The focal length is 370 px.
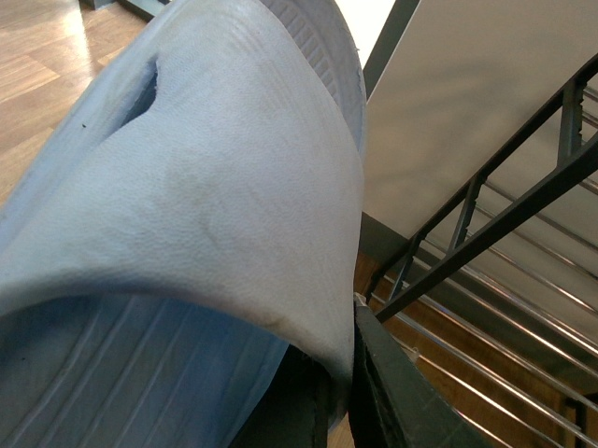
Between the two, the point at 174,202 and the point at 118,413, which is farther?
the point at 118,413

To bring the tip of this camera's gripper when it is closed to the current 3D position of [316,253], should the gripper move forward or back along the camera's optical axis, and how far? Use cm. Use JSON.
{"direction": "back", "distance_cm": 3.1}

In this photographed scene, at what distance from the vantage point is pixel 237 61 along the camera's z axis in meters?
0.075

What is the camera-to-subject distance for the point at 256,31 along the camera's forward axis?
0.269 feet

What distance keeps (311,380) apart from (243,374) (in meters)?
0.036

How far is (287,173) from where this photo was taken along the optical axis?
7.0 centimetres

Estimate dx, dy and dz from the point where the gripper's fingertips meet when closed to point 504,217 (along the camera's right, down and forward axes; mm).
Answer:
(196, -33, 267)

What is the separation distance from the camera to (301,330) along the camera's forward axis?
0.216 feet

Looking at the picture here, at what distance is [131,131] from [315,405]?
0.186 feet

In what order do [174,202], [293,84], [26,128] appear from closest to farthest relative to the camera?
[174,202]
[293,84]
[26,128]

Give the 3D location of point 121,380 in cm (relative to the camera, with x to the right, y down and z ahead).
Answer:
(-4.1, 3.5, 8.6)

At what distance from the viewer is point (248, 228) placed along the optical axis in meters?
0.061

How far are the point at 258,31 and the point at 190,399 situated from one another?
0.089 meters

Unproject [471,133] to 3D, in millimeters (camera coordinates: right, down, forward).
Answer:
(234, -129, 502)

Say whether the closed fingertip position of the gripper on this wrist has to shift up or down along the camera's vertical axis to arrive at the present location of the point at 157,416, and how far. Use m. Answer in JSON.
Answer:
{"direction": "down", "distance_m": 0.024}

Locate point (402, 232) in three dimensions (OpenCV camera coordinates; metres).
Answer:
(0.189, 0.006, 0.680)

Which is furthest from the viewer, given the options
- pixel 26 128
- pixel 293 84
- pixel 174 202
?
pixel 26 128

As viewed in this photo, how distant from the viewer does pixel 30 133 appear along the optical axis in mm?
843

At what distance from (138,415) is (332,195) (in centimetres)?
6.8

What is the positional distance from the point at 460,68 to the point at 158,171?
1.613 feet

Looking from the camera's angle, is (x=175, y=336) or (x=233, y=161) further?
(x=175, y=336)

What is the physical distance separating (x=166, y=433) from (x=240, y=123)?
0.075 meters

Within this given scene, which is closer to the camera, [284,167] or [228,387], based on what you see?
[284,167]

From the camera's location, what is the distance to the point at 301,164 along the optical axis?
7.3cm

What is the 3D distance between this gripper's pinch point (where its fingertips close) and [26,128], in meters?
1.009

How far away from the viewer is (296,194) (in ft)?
0.228

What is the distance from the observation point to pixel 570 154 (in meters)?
0.322
